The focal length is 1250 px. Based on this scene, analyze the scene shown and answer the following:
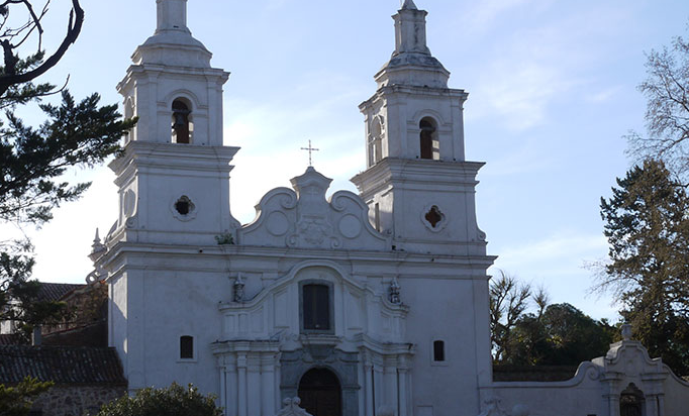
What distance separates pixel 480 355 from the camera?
39.7 metres

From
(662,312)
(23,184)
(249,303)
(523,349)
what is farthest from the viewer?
(523,349)

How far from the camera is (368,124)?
43.0 metres

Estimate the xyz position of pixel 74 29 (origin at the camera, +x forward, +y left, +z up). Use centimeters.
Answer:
(790, 171, 113)

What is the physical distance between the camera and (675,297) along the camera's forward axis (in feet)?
114

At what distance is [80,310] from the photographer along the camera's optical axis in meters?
40.7

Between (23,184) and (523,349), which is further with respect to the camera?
(523,349)

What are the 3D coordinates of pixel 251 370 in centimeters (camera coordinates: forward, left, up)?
(3646, 274, -476)

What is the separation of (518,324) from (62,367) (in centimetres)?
2664

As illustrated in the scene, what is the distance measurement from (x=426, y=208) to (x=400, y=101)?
3.68m

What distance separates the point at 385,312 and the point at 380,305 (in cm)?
32

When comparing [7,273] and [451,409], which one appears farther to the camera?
[451,409]

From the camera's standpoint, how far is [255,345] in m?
36.3

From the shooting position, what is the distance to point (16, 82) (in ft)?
26.0

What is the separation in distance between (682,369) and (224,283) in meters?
21.6

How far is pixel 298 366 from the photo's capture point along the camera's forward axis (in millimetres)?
37195

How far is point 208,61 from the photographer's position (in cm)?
3895

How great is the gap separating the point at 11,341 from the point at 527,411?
54.1 ft

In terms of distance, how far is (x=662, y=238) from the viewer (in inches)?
1305

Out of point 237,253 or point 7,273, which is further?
point 237,253

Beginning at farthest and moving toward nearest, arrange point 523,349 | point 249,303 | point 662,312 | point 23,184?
point 523,349 > point 662,312 > point 249,303 > point 23,184

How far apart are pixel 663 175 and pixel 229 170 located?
13.0 m

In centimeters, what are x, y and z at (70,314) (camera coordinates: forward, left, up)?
(1353, 299, -116)
